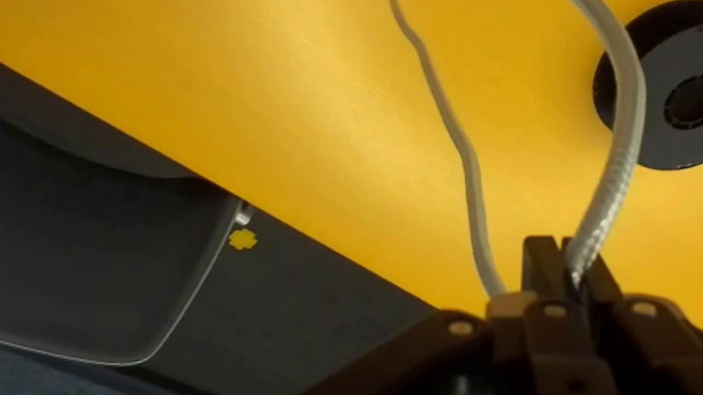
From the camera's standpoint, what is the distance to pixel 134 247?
874 millimetres

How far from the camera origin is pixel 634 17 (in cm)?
74.2

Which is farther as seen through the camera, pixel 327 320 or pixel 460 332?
pixel 327 320

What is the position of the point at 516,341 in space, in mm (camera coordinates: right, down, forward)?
(31, 27, 123)

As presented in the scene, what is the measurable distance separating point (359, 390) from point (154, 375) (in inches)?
103.22

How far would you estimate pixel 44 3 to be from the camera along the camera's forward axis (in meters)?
0.724

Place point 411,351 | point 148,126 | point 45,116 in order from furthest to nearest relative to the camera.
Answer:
point 45,116, point 148,126, point 411,351

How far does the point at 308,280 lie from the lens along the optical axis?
231.4 centimetres

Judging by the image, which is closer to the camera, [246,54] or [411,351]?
[411,351]

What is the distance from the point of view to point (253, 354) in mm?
2532

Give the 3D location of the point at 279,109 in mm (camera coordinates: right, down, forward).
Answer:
(-83, -104, 816)

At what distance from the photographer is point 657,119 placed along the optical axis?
738 millimetres

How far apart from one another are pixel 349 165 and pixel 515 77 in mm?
237

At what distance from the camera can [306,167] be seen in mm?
871

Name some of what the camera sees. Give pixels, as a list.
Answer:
- rope (625, 92)

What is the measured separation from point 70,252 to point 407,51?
1.483ft

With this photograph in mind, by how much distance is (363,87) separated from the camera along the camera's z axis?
0.799m

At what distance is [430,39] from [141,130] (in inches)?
13.96
